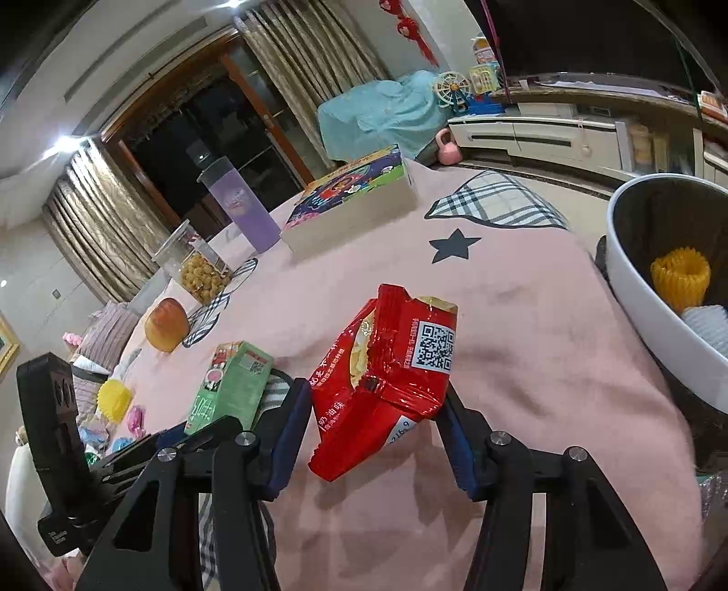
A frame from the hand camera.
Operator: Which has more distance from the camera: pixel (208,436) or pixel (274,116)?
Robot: pixel (274,116)
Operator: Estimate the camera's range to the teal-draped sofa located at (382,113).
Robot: 1554 mm
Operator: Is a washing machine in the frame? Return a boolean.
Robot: false
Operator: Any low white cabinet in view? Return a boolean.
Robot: true
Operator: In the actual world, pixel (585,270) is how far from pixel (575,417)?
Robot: 93 mm
